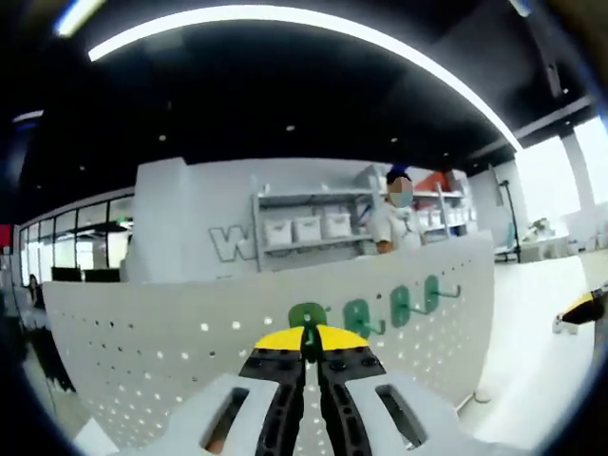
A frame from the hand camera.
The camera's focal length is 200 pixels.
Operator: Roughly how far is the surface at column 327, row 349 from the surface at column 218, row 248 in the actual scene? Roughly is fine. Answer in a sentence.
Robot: The estimated distance from the surface at column 218, row 248 to the surface at column 327, row 349 is 2.6 m.
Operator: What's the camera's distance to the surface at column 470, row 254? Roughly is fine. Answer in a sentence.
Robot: Relative to the camera, the surface at column 470, row 254 sits at a depth of 0.2 m.
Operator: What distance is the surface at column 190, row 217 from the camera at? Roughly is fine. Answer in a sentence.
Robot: The distance between the lens and the surface at column 190, row 217 is 2.3 m.
